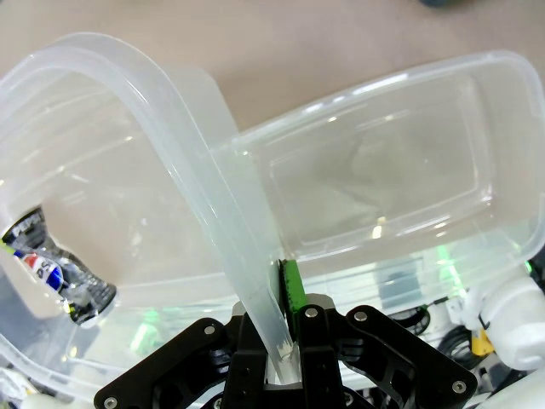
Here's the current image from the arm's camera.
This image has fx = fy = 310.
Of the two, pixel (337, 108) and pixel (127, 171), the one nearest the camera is pixel (337, 108).
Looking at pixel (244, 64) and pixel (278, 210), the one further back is pixel (278, 210).
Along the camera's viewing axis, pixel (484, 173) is 305 mm out.
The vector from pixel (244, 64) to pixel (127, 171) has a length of 191 mm.
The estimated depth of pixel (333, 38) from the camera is 275 mm.
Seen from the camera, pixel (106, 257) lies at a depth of 435 mm.
